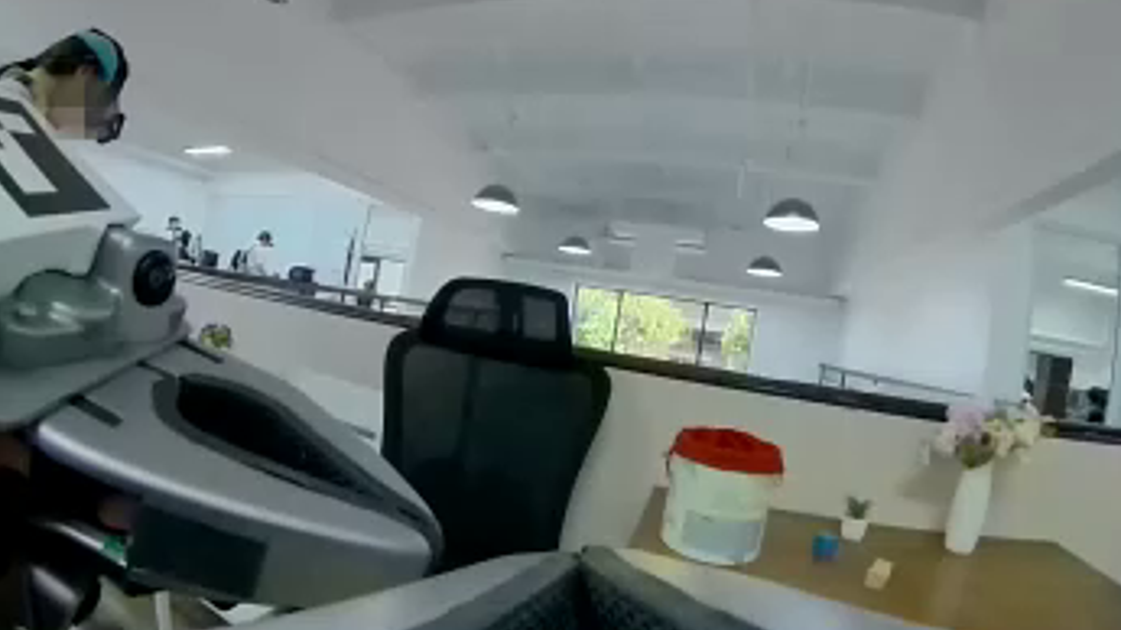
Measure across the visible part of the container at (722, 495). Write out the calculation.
Real size ≈ 17.0 cm
Edges: (668, 488), (771, 505)
Size in the image = √((771 - 668)² + (505 - 488)²) = 104 px
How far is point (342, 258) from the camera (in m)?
4.986
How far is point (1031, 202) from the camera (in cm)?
230.1
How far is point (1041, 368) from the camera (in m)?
2.036
